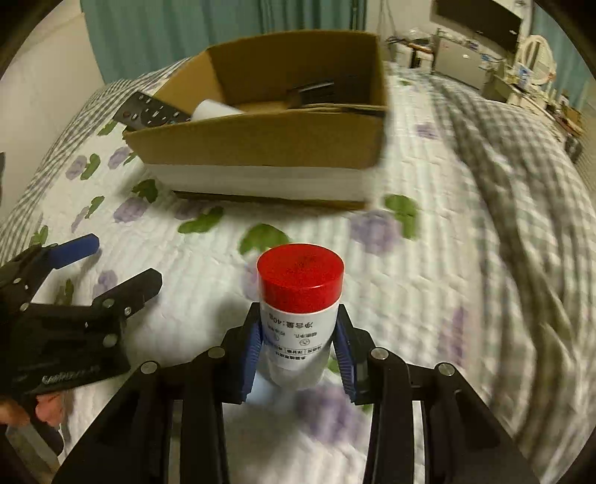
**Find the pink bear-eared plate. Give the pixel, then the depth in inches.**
no pink bear-eared plate visible

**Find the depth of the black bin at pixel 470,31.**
not in this picture

**Checking: how far is the spot at 293,105 from my camera right now?**
8.3 in

**Between the bed quilt at pixel 428,298 and the spot at 121,243, how far is it?**
10.9 in

**Which one's nearer, the red cap or the spot at 111,226?**
the red cap

**Find the box. Give the pixel, then the depth in inches.**
260,149, 5.5 in

